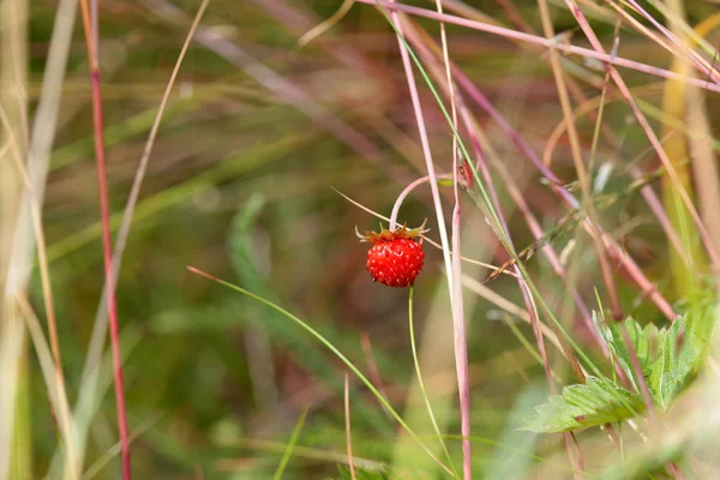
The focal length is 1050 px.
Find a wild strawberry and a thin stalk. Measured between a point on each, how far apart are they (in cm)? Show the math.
Wild strawberry: at (395, 256), depth ≈ 21.7 cm
Thin stalk: at (334, 351), depth ≈ 21.7 cm
Offset in the image plane ≈ 2.3 cm
Depth offset = 21.7 - 21.7 = 0.0 cm
Straight-line distance = √(offset in the image plane² + depth offset²) = √(2.3² + 0.0²) = 2.3 cm
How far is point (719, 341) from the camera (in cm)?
20.7
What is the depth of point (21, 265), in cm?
27.7
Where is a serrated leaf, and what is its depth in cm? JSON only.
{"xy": [586, 407], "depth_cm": 21.0}
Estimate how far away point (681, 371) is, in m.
0.213
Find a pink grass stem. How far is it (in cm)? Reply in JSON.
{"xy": [565, 193], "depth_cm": 26.0}
